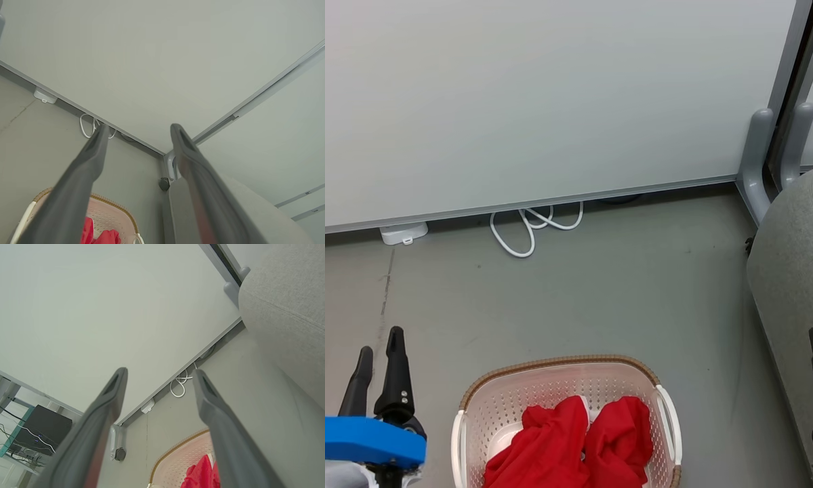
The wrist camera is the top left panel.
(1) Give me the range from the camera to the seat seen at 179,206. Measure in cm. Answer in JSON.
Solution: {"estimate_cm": 65.5}
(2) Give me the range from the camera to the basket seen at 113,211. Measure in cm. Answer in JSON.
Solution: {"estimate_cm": 47.5}
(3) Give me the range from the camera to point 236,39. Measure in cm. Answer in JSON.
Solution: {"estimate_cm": 63.4}
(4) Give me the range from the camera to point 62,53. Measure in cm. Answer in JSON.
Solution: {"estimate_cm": 58.0}
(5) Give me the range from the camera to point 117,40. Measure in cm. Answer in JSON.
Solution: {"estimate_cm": 58.1}
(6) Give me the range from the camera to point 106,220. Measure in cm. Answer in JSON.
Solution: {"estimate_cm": 48.8}
